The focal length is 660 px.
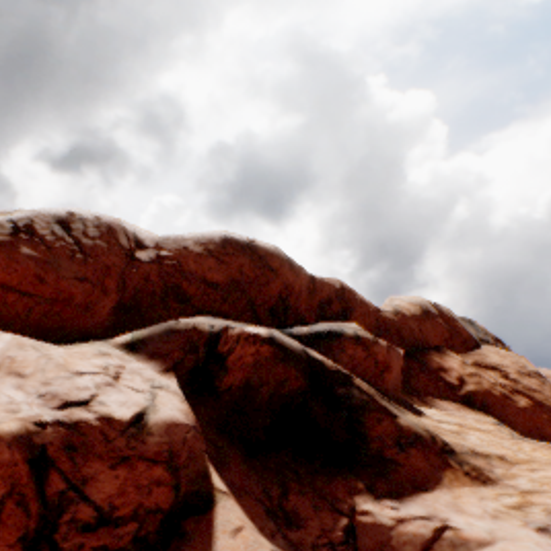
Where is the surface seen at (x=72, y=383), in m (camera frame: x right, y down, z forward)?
(-5.41, 2.88, 16.95)

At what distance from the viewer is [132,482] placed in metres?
15.0

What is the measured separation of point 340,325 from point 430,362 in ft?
26.8

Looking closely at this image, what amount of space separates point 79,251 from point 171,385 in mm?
8276

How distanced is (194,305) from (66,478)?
12.5 metres

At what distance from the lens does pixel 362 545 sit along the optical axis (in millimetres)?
16653

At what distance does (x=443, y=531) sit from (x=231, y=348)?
26.9 feet

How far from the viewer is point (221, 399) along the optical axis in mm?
20274

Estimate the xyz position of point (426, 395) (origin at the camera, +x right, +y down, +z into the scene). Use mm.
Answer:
(6806, 5604, 30223)

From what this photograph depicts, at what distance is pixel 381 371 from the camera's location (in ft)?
88.0

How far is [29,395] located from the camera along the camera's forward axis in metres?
15.8

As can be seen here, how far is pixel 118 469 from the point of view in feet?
49.2

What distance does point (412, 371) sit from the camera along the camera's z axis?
103 feet

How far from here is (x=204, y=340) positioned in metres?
21.1

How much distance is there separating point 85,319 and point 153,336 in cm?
434

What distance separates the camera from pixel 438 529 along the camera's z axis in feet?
57.1

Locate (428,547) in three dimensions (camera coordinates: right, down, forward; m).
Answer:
(4.12, 7.27, 16.90)
